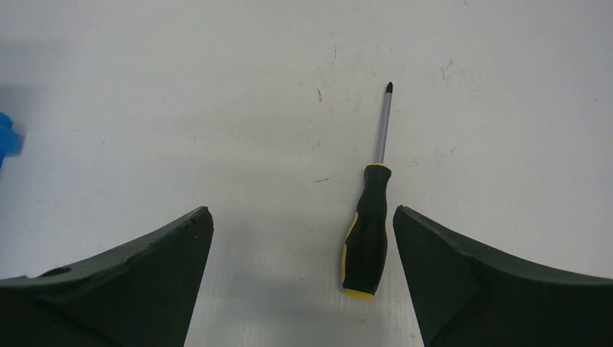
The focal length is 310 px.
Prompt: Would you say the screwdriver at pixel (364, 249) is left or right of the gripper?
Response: right

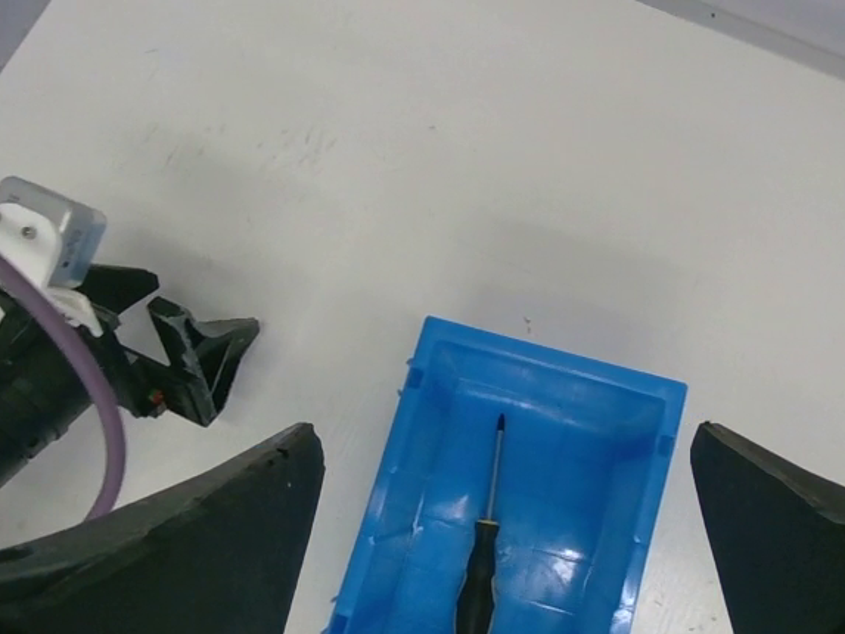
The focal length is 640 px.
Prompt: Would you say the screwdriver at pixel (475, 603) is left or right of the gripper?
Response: left

